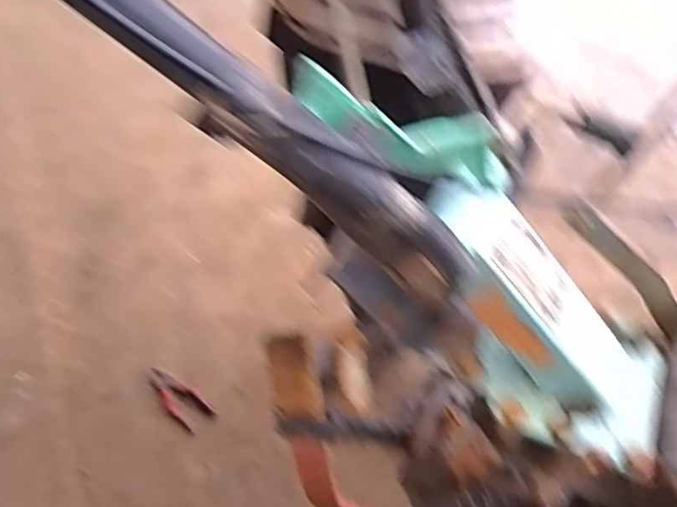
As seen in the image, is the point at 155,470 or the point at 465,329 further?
the point at 155,470

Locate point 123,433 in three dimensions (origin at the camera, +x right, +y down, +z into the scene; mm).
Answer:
(-387, 330, 1058)

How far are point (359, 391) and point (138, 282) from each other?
128.1 cm

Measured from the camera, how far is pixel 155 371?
1178mm

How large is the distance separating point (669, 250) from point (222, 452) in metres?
1.041

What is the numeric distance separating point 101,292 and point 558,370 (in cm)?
136.0

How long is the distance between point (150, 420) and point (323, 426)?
63.1cm

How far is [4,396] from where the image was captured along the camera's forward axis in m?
1.199

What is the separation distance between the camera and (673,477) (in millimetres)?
346

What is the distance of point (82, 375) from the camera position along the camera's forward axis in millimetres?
1194

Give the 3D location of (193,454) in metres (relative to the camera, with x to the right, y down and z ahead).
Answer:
(-0.255, 0.358, 1.014)

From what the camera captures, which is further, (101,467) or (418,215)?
(101,467)

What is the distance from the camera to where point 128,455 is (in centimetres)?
101.8

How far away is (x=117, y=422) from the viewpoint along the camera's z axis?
42.39 inches

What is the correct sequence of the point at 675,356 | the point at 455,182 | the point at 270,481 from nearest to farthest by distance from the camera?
the point at 455,182, the point at 675,356, the point at 270,481

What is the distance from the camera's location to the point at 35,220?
1.613 metres

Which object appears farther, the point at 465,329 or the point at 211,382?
the point at 211,382

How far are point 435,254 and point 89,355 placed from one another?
3.608 feet

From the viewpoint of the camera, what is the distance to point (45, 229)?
1.591 m

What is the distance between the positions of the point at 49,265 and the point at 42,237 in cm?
9.8

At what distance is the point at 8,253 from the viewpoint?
153.7 cm

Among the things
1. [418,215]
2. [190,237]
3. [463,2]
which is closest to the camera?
[418,215]

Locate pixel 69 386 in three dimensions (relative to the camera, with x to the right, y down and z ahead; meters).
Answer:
(-0.532, 0.269, 1.177)
